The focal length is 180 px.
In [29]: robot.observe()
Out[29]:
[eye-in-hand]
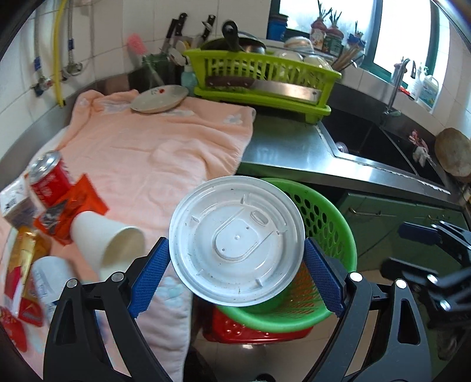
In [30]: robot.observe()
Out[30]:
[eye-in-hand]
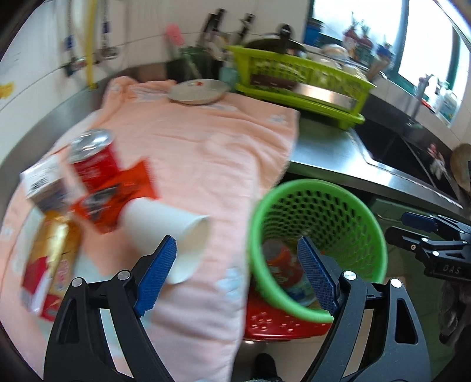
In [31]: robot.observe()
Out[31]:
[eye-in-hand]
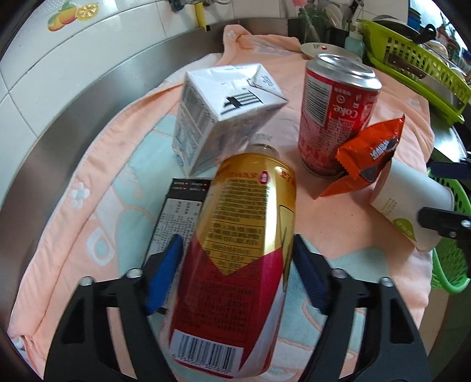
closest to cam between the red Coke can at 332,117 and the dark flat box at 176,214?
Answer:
red Coke can
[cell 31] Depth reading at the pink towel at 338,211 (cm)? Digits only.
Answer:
15.4
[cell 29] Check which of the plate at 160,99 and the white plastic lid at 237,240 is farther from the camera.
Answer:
plate
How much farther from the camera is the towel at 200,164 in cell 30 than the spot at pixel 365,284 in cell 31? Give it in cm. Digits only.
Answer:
22.9
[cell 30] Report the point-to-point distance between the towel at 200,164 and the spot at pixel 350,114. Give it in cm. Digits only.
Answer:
44.6
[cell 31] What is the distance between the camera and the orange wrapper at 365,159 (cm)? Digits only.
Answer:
9.8
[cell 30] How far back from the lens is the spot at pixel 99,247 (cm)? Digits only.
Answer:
18.0
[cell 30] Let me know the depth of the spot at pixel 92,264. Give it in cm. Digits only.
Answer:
16.3
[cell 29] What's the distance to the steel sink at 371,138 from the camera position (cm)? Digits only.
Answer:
66.8
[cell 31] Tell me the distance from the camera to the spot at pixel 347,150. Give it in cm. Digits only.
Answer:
10.3
